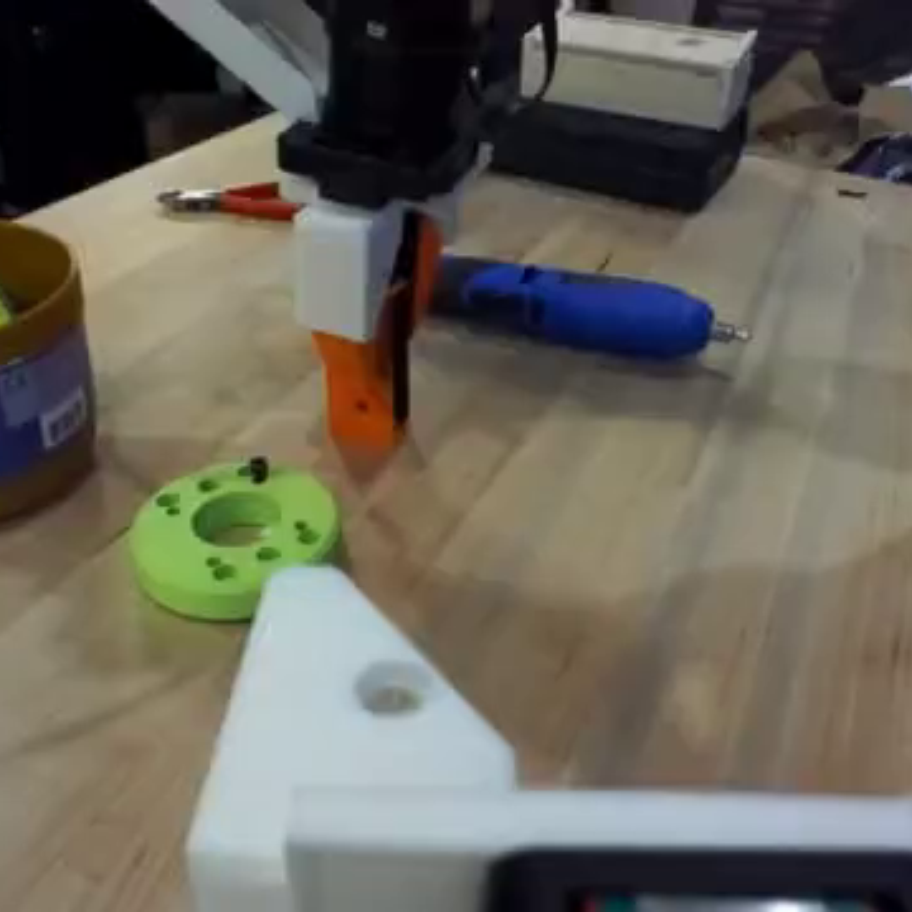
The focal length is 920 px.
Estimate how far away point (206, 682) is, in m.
0.355
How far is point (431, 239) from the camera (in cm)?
44.6
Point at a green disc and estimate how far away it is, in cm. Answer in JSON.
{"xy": [229, 528], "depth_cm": 41.8}
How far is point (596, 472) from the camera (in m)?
0.480
